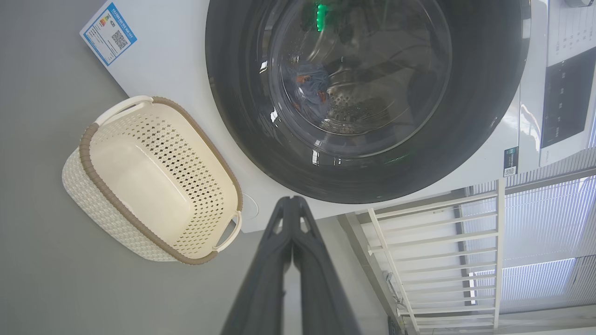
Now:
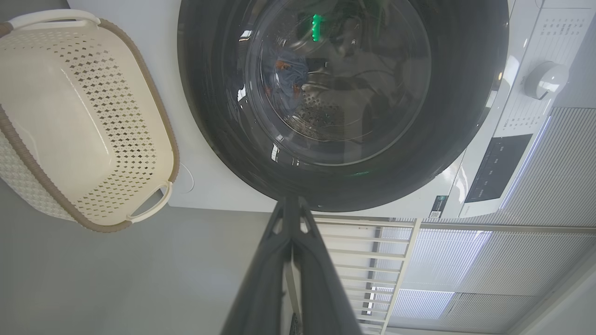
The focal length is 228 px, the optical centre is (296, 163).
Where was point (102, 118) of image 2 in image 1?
[174, 174]
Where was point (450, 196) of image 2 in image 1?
[520, 146]
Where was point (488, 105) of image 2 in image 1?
[525, 36]
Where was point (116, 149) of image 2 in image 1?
[191, 196]
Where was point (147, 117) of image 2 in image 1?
[207, 163]
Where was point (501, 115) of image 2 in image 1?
[548, 40]
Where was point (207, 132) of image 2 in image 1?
[257, 159]
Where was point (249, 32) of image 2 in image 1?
[266, 63]
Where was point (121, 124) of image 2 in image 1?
[189, 175]
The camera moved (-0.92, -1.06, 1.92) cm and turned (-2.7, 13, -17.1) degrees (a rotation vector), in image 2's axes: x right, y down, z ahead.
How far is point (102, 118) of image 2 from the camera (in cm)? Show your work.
Match in image 1: (174, 174)
Lens distortion: too large to triangulate
Depth by eye ≈ 42.6 cm
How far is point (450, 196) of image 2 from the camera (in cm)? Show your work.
Match in image 1: (520, 146)
Lens distortion: too large to triangulate
Depth by eye ≈ 43.0 cm
